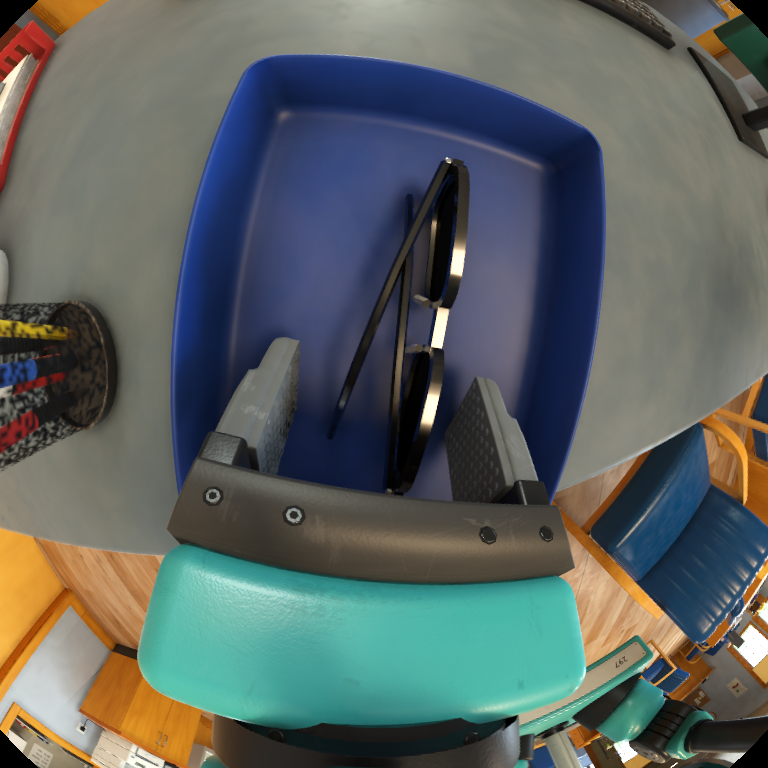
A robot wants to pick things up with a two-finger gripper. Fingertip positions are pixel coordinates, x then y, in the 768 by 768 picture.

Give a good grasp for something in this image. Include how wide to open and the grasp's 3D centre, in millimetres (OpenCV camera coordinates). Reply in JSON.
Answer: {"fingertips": [[341, 304], [458, 336]], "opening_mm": 52, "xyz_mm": [7, -27, 128]}

